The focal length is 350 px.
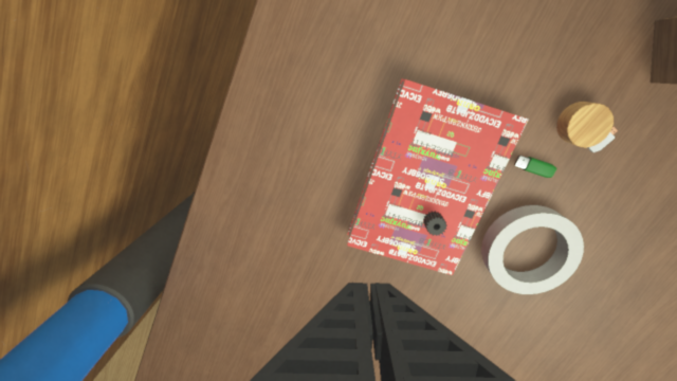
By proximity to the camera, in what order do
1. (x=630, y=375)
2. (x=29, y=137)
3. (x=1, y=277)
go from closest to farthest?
(x=29, y=137) → (x=1, y=277) → (x=630, y=375)

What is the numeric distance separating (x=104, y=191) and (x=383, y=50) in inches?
18.64

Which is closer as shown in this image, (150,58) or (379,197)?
(379,197)

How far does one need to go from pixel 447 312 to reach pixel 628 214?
0.814 ft

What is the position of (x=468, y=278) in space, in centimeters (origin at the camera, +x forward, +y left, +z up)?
(45.2, -16.9, -11.5)

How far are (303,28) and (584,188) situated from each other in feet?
1.206

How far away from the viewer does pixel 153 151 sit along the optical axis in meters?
0.654

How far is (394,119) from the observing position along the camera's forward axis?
357mm

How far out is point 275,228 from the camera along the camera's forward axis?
435mm

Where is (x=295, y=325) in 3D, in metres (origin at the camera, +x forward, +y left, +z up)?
(0.486, 0.060, -0.189)

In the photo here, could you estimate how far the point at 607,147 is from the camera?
15.33 inches

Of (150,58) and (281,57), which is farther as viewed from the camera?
(150,58)

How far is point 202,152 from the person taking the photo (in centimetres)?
94.8

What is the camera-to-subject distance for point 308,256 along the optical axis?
1.469 feet

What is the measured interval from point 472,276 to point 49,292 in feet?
1.982

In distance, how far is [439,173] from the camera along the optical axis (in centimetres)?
37.5

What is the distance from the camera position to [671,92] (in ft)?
1.206

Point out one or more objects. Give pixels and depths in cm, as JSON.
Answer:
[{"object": "plug", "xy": [535, 166], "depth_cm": 38.9}, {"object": "book", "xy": [432, 174], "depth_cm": 37.6}, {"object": "gear", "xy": [435, 223], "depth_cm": 37.5}, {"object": "cylinder", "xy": [585, 124], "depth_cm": 36.0}]
